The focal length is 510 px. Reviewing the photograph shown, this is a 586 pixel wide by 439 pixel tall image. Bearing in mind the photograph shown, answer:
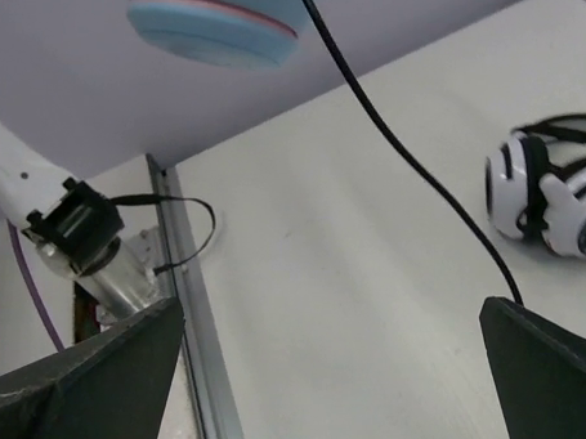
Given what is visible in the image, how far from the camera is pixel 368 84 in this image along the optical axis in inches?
31.06

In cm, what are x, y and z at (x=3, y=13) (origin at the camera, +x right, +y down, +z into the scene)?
(-36.6, -26.2, 67.2)

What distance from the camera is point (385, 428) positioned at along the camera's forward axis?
1.383 ft

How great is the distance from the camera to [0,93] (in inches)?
28.79

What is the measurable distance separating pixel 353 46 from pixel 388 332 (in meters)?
0.524

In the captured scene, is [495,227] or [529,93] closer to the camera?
[495,227]

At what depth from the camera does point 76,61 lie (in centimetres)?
73.1

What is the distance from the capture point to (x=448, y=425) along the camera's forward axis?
0.404 meters

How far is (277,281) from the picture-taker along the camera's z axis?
57.7cm

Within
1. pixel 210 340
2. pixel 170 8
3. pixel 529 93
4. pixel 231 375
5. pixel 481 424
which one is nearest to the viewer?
pixel 170 8

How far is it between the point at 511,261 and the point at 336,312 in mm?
183

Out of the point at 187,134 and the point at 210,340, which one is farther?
the point at 187,134

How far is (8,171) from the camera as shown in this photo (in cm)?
49.0

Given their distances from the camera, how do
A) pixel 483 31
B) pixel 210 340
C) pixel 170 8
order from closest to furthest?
pixel 170 8, pixel 210 340, pixel 483 31

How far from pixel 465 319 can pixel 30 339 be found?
514 millimetres

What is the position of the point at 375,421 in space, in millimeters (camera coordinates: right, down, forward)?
(71, 174, 428)

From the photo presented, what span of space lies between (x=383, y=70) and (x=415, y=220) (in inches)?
13.33

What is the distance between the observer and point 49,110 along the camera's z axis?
30.04 inches

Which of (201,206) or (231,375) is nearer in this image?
(231,375)

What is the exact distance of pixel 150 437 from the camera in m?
0.123

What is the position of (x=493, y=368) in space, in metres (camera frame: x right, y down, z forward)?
(0.054, 0.040, 0.132)

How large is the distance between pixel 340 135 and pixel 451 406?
1.376 feet
